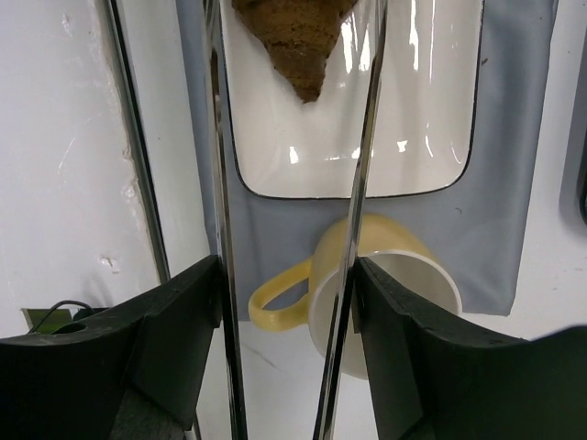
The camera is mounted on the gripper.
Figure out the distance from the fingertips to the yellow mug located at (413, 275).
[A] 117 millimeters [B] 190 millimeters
A
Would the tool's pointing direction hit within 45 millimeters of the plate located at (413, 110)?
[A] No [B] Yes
A
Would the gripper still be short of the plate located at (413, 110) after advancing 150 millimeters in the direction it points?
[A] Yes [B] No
B
